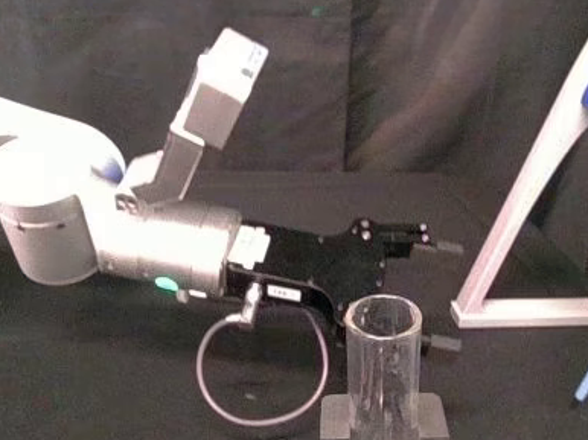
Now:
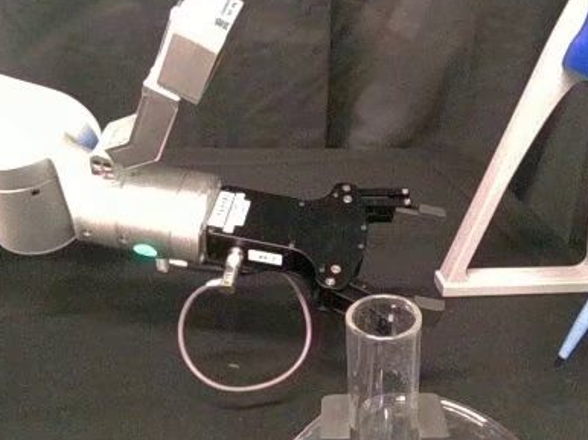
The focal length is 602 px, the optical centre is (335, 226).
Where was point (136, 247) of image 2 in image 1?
[157, 280]
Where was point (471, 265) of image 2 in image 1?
[488, 296]
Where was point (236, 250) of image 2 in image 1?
[256, 286]
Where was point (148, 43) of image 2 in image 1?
[170, 66]
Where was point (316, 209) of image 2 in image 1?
[334, 245]
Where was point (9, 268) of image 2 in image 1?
[33, 291]
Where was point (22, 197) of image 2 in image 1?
[47, 231]
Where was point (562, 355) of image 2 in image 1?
[579, 393]
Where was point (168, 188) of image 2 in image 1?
[190, 223]
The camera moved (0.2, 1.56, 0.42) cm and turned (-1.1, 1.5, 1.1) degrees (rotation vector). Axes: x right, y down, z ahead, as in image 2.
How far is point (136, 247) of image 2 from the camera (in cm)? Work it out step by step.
Match in image 1: (157, 280)
Lens distortion: small
Corrected for the turn = (157, 280) rotated by (1.1, -1.5, -1.1) degrees = (141, 272)
Disparity in y = 272 - 247 = 25 px
Pixels from centre = 272 - 226 = 46 px
Depth = (focal length × move down - pixels from centre × move ahead) / disparity = (602 × 1.56 - 46 × 0.42) / 25 = (939.12 - 19.32) / 25 = 919.8 / 25 = 36.8 cm
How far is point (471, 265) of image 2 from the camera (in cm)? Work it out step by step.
Match in image 1: (488, 296)
Lens distortion: small
Corrected for the turn = (488, 296) rotated by (1.1, -1.5, -1.1) degrees = (472, 281)
Disparity in y = 281 - 265 = 16 px
Pixels from centre = 281 - 226 = 55 px
Depth = (focal length × move down - pixels from centre × move ahead) / disparity = (602 × 1.56 - 55 × 0.42) / 16 = (939.12 - 23.1) / 16 = 916.02 / 16 = 57.3 cm
